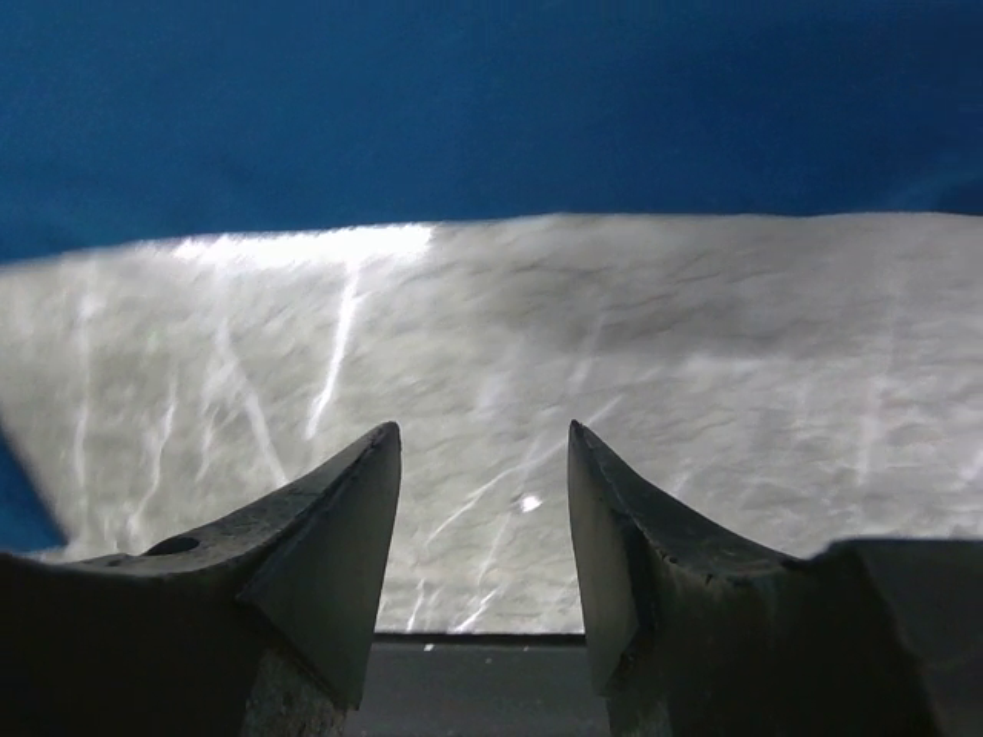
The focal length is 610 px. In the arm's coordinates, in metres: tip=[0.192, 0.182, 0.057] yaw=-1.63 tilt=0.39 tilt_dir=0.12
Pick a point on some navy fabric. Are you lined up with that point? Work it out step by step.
Navy fabric: pixel (175, 115)
Going straight down, the gripper lands at: (500, 350)
Error right in the picture ≈ -0.088 m
Error up in the picture ≈ 0.071 m
Picture right, in the arm's axes = (cos(yaw), sin(yaw)) = (cos(-1.63), sin(-1.63)) = (-0.059, -0.998)
Picture up, in the arm's axes = (-sin(yaw), cos(yaw)) = (0.998, -0.059)
Move = error right * picture right + error up * picture up = -0.088 * (-0.059, -0.998) + 0.071 * (0.998, -0.059) = (0.076, 0.084) m
New position = tip + move = (0.192, 0.182) + (0.076, 0.084) = (0.268, 0.266) m
Length of the move = sqrt(0.076^2 + 0.084^2) = 0.113 m
Lined up (within 0.02 m)? 0.113 >= 0.02, so no
